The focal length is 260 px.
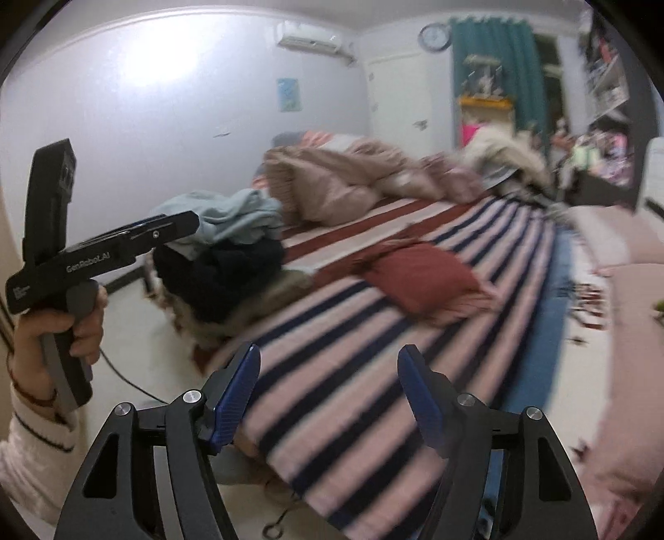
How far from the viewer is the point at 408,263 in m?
0.468

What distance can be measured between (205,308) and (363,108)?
12.170ft

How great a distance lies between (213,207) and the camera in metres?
0.367

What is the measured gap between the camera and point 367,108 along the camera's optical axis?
3.042 meters

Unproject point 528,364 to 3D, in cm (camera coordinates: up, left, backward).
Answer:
(-12.8, -31.4, -28.9)

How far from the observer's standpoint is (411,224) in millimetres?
811

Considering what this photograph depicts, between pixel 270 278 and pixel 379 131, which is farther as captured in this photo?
pixel 379 131

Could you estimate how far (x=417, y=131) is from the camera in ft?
9.040

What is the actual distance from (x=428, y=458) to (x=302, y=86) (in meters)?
3.225

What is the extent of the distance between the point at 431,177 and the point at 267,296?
947 mm

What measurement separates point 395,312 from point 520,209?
106.5 centimetres

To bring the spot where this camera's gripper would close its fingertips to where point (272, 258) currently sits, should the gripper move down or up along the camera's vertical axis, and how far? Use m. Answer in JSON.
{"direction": "up", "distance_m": 0.081}

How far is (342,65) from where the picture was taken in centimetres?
249.7

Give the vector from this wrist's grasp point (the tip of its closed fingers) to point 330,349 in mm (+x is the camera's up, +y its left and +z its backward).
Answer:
(-66, -5, -247)

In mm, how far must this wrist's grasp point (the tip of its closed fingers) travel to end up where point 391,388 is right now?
220

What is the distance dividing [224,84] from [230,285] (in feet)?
8.127

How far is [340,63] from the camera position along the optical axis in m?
2.458

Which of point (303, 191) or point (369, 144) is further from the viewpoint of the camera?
point (369, 144)

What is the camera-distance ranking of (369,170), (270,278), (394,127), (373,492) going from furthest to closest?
1. (394,127)
2. (369,170)
3. (270,278)
4. (373,492)

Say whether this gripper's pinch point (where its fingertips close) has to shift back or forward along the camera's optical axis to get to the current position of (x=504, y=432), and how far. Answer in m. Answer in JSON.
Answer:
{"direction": "back", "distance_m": 0.069}

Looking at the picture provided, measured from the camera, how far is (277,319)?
0.446m

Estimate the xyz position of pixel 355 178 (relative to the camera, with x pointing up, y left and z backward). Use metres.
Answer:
(0.383, -0.105, -0.888)

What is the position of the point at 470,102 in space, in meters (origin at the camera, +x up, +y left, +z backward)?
(1.926, -1.551, -1.906)

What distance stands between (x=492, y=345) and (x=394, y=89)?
3.598 meters

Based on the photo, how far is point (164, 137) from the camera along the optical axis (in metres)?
1.606

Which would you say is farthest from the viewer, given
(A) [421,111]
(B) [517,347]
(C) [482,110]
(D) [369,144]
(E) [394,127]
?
(E) [394,127]

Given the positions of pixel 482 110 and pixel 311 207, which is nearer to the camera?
pixel 311 207
